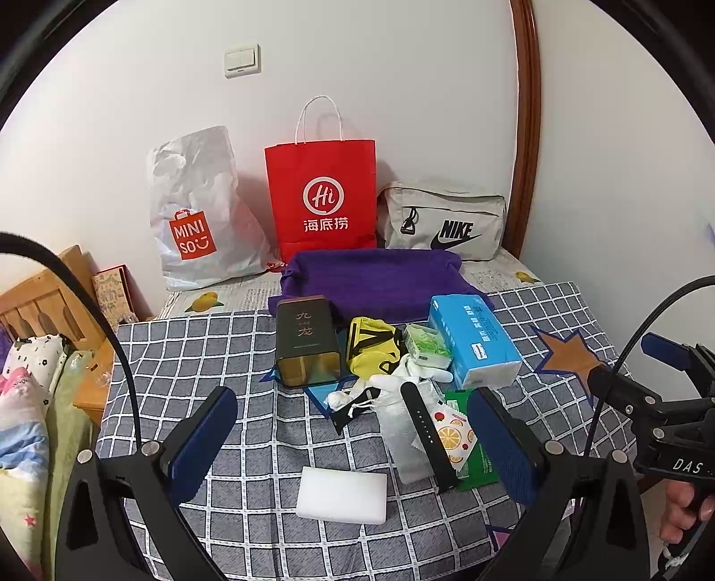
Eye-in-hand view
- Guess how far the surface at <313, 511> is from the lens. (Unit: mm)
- 194 mm
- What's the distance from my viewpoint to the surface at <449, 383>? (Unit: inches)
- 13.8 in
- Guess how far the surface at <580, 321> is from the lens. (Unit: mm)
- 440 mm
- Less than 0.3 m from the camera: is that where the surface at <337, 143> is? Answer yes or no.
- no
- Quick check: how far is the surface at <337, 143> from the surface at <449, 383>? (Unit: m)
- 0.482 m
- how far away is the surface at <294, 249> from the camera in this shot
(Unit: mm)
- 611 mm
